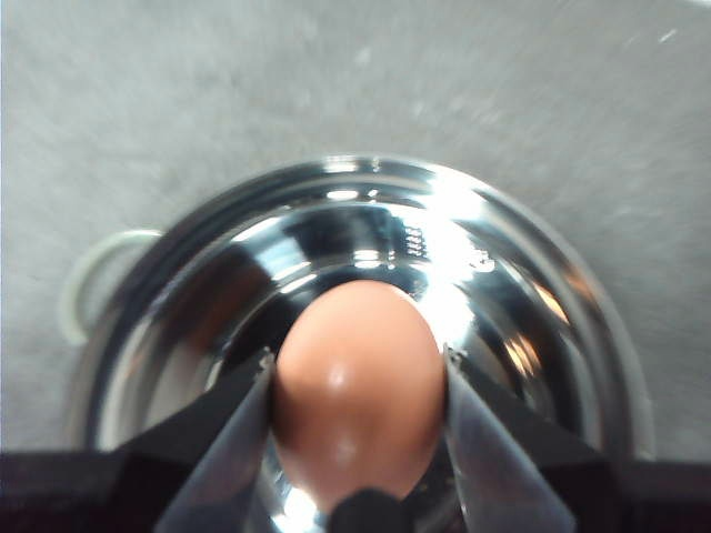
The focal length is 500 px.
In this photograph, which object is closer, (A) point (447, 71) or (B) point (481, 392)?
(B) point (481, 392)

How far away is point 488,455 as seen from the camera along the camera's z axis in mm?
96

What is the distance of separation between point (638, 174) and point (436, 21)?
0.747 feet

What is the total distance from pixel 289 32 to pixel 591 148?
29.6 centimetres

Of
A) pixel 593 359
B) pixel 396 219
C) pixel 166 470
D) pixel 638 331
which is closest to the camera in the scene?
pixel 166 470

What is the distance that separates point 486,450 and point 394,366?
2.5cm

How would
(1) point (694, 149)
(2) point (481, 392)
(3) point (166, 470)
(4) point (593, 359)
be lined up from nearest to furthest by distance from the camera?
(3) point (166, 470) < (2) point (481, 392) < (4) point (593, 359) < (1) point (694, 149)

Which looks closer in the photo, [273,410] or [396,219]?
[273,410]

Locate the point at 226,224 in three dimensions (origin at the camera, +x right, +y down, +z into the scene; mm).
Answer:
(-68, -20, 245)

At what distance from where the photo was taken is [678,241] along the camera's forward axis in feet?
1.135

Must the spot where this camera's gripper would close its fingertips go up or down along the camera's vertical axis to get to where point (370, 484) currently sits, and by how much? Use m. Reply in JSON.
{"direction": "down", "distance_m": 0.020}

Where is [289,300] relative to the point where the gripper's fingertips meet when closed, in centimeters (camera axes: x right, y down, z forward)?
(-4.2, -0.6, 14.8)

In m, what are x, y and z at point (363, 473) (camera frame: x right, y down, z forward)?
(0.000, 0.044, 0.105)

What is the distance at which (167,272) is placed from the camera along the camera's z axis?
0.787 ft

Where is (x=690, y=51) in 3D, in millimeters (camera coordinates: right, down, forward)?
(264, -173, 405)

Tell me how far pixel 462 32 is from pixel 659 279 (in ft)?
0.883

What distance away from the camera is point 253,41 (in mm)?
483

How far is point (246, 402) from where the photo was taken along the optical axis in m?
0.099

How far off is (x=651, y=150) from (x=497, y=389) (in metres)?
0.344

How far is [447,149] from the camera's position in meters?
0.403

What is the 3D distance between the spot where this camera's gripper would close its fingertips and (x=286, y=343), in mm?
23

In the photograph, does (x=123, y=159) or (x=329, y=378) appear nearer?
(x=329, y=378)

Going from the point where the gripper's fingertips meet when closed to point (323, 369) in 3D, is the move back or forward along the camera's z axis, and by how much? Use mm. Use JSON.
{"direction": "back", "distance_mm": 24}

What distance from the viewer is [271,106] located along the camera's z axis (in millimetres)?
446

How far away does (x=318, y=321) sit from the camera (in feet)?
0.391

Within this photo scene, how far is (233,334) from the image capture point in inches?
10.82

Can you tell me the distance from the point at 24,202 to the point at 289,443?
0.439 metres
